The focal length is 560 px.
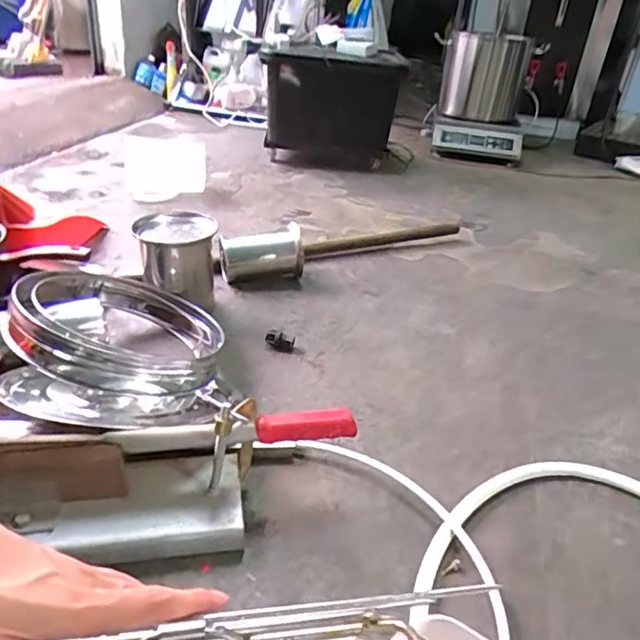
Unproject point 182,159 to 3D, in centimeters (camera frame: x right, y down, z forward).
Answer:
(-40.4, -47.1, 162.8)

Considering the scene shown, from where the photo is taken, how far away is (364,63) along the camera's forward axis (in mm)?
1713

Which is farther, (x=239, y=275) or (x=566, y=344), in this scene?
(x=239, y=275)

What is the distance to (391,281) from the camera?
125.8 centimetres

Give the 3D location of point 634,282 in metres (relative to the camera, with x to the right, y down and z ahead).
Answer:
(0.767, -0.092, 1.355)

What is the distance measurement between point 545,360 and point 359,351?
0.341m

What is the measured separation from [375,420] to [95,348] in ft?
1.366

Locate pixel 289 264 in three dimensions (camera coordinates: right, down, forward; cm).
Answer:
(-6.4, -11.9, 118.3)

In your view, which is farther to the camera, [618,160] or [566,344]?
[618,160]

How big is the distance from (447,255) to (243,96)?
1.360 meters

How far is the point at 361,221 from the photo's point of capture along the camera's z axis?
1515 millimetres

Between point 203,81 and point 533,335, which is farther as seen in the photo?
point 203,81

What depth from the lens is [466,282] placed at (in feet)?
4.260

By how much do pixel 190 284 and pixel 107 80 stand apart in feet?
6.342

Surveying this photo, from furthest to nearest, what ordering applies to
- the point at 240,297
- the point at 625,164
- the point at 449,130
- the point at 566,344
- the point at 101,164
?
the point at 625,164, the point at 449,130, the point at 101,164, the point at 240,297, the point at 566,344

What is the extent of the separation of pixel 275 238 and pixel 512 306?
1.734 ft

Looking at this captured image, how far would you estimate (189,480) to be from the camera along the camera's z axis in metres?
0.670

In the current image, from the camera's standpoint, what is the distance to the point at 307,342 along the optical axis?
39.82 inches

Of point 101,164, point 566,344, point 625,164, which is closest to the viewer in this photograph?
point 566,344

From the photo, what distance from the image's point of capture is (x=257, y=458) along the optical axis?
2.484ft

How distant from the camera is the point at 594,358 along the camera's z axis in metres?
1.039

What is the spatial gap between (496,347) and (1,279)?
2.997ft

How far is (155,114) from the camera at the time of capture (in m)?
2.472
